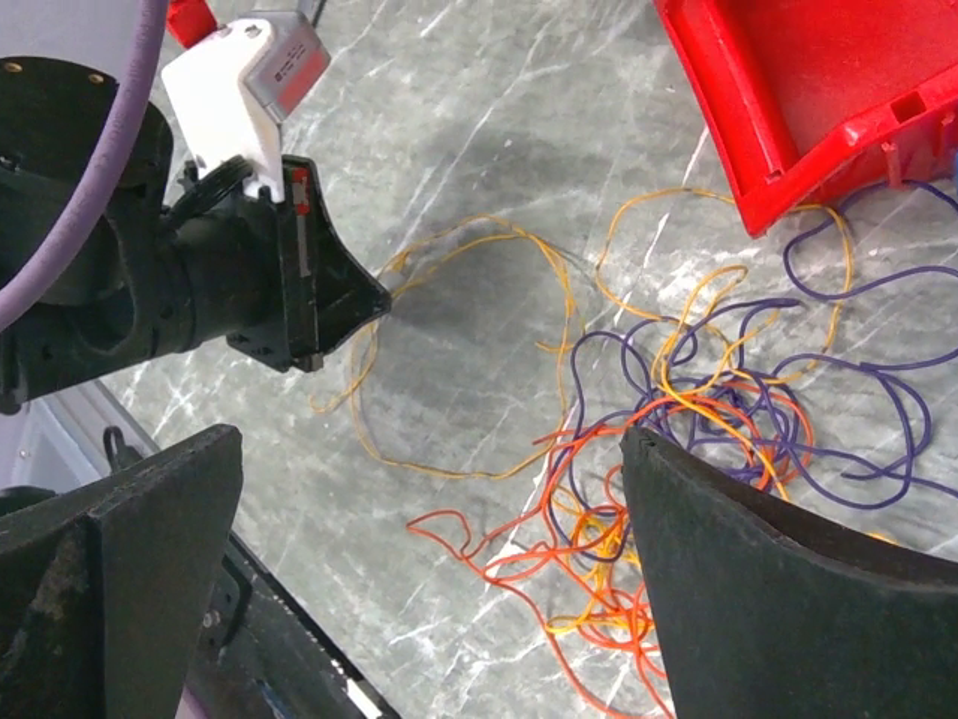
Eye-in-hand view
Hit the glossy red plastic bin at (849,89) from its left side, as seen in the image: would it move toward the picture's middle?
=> no
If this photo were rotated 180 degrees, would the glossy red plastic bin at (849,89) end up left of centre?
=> yes
